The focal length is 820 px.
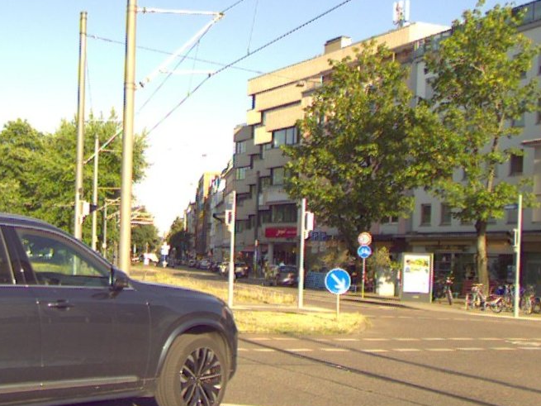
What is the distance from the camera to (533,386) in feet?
35.8

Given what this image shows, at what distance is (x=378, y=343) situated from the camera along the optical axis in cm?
1540

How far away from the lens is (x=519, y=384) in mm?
10962

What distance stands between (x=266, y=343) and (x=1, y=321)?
904cm

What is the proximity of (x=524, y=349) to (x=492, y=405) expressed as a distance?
21.5 feet

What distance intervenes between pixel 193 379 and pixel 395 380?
4.21 m

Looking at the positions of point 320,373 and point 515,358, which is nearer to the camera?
point 320,373

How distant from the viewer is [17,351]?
5742 millimetres

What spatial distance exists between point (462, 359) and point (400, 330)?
17.0ft

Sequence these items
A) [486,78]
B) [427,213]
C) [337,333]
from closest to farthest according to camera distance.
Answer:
[337,333], [486,78], [427,213]

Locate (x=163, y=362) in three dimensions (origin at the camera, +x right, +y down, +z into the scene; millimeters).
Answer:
(-909, 1308, 6949)

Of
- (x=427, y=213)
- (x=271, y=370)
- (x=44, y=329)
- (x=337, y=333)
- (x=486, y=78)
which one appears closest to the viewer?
(x=44, y=329)

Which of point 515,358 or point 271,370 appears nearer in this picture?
point 271,370

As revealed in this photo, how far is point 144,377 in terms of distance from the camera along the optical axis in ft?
21.9

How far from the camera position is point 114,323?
21.2ft

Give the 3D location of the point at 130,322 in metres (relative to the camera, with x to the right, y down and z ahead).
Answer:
(-1.13, 0.93, 6.60)

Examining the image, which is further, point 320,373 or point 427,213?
point 427,213

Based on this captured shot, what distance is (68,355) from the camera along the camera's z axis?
6.10 metres

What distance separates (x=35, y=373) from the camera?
5.82m

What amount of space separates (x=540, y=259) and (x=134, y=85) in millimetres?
42097

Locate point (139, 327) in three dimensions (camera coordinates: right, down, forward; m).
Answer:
(-1.07, 0.98, 6.69)

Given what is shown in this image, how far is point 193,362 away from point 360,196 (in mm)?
43459

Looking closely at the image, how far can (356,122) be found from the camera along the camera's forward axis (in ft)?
169
